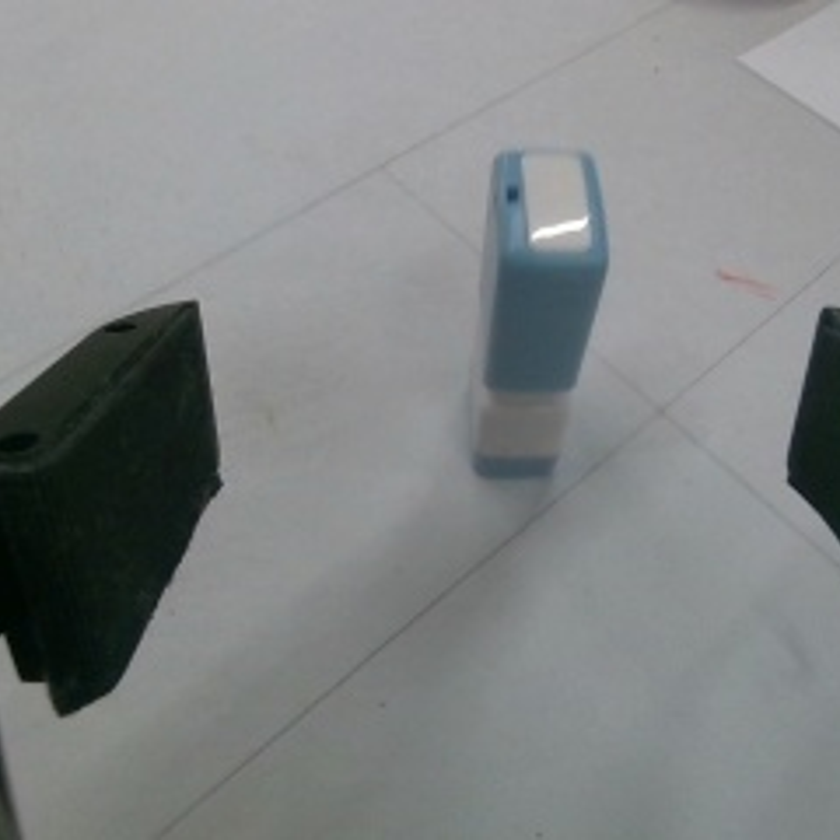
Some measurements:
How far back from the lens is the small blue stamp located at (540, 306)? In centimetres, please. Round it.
I'd estimate 10 cm.

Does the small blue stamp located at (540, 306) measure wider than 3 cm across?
no

